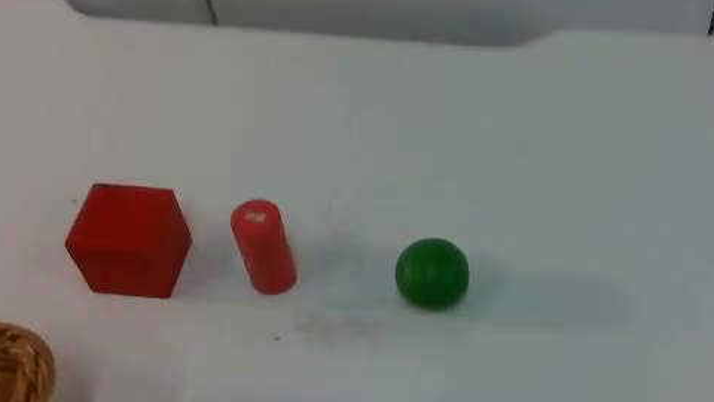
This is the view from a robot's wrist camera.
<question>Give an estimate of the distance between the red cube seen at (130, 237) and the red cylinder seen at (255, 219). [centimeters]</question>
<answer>~7.5 centimeters</answer>
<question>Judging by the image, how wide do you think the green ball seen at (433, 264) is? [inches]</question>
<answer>~1.7 inches</answer>
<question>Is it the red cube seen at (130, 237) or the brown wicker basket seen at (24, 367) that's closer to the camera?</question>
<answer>the brown wicker basket</answer>
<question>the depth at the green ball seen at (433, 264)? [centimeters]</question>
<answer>~53.0 centimeters</answer>
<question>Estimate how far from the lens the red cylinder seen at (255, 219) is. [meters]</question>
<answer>~0.521 meters</answer>
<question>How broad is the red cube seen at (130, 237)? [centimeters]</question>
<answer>~7.1 centimeters</answer>
